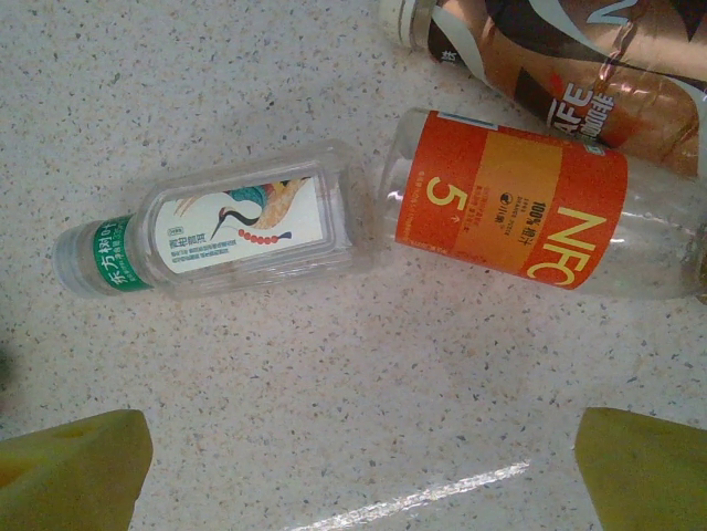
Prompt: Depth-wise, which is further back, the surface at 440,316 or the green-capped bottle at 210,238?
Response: The surface at 440,316.

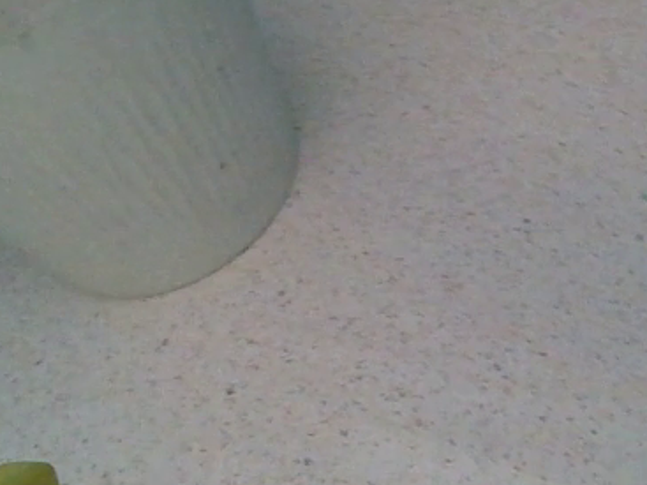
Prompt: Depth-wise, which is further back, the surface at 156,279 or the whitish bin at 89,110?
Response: The surface at 156,279.

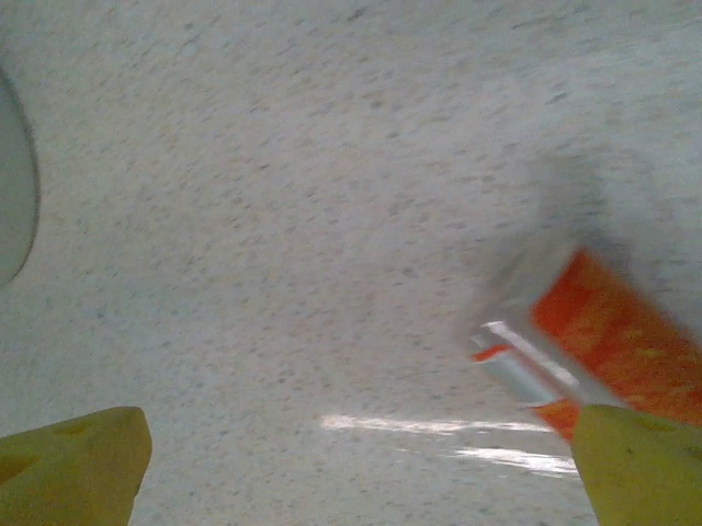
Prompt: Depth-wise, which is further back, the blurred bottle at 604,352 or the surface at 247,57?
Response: The surface at 247,57.

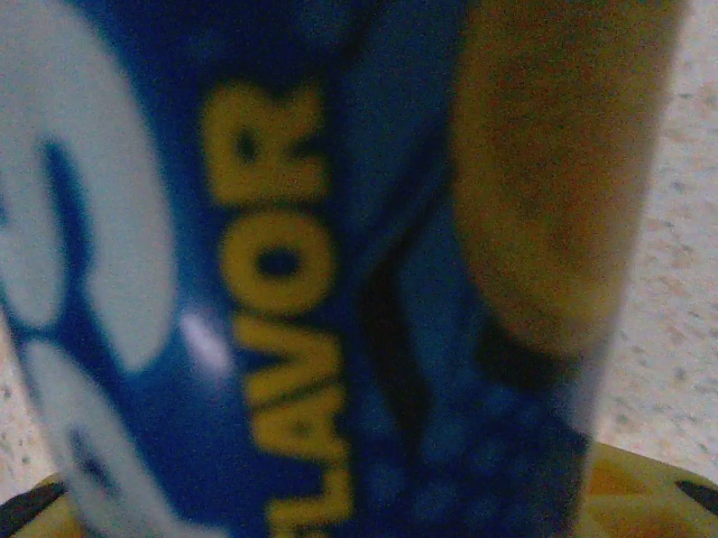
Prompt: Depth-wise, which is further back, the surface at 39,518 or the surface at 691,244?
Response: The surface at 691,244.

